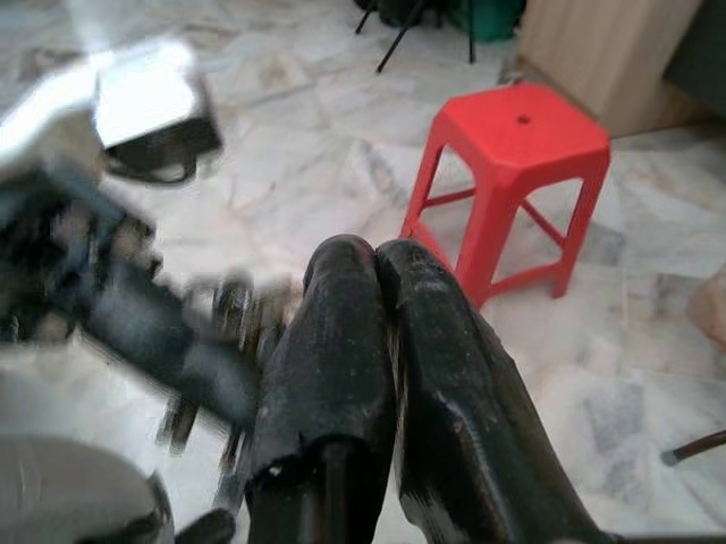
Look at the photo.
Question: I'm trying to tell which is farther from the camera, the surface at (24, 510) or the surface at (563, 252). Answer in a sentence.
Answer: The surface at (563, 252) is the farther one.

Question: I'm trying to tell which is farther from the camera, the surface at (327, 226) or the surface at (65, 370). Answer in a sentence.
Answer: The surface at (327, 226) is the farther one.

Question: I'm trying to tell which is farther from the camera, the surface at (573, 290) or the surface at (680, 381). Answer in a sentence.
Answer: The surface at (573, 290) is the farther one.

